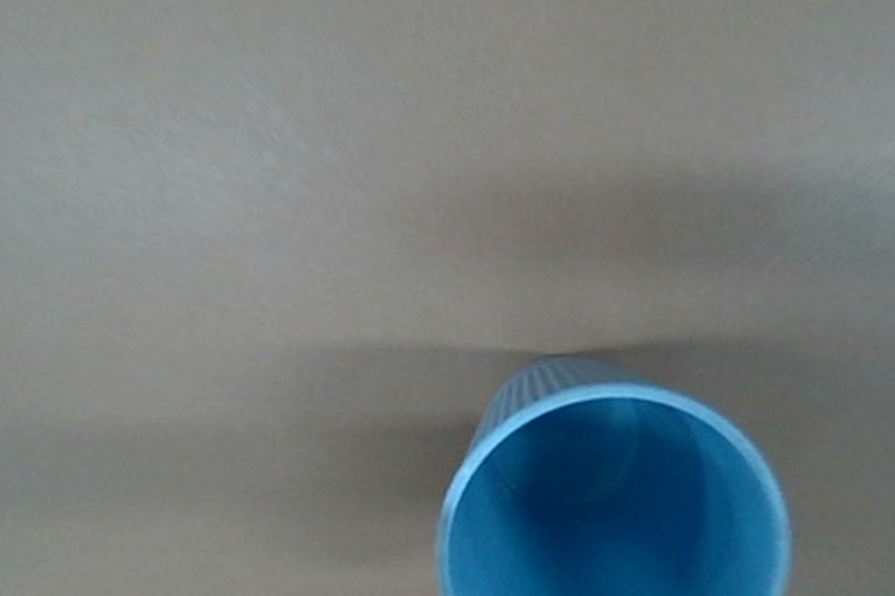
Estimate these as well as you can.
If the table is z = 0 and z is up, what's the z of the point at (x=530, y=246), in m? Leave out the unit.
0.000
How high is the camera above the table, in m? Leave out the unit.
0.296
